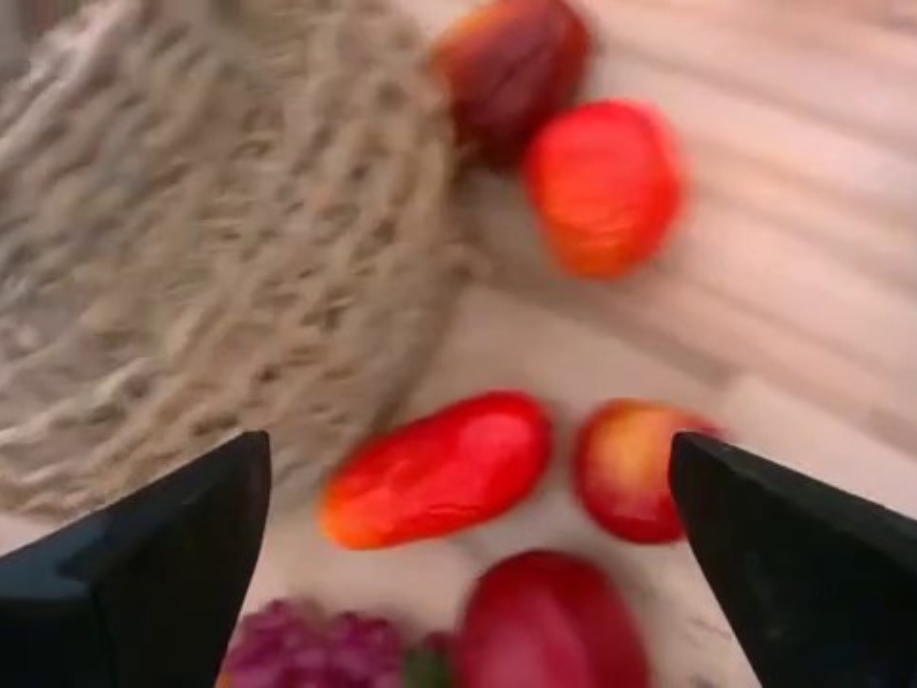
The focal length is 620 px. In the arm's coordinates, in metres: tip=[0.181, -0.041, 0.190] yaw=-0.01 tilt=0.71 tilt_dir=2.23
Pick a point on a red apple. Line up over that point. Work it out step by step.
Red apple: pixel (623, 451)
Spot straight below the gripper: (627, 457)
Offset right in the image ≈ -0.001 m
Offset up in the image ≈ 0.002 m
Image right, in the arm's axes = (cos(yaw), sin(yaw)) = (cos(-0.01), sin(-0.01)) = (1.000, -0.010)
Image up, in the arm's axes = (-sin(yaw), cos(yaw)) = (0.010, 1.000)
Move = offset right × image right + offset up × image up = -0.001 × (1.000, -0.010) + 0.002 × (0.010, 1.000) = (-0.001, 0.002) m
Target = tip + move = (0.181, -0.041) + (-0.001, 0.002) = (0.180, -0.039) m
Length of the move = √((-0.001)² + 0.002²) = 0.002 m
Lined up before moving (within 0.02 m)? 0.002 < 0.02, so yes
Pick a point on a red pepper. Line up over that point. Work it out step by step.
Red pepper: pixel (440, 474)
Spot straight below the gripper: (627, 457)
Offset right in the image ≈ -0.077 m
Offset up in the image ≈ -0.008 m
Image right, in the arm's axes = (cos(yaw), sin(yaw)) = (cos(-0.01), sin(-0.01)) = (1.000, -0.010)
Image up, in the arm's axes = (-sin(yaw), cos(yaw)) = (0.010, 1.000)
Move = offset right × image right + offset up × image up = -0.077 × (1.000, -0.010) + (-0.008) × (0.010, 1.000) = (-0.077, -0.007) m
Target = tip + move = (0.181, -0.041) + (-0.077, -0.007) = (0.104, -0.048) m
Length of the move = √((-0.077)² + (-0.007)²) = 0.077 m
Lined up before moving (within 0.02 m)? 0.077 ≥ 0.02, so no
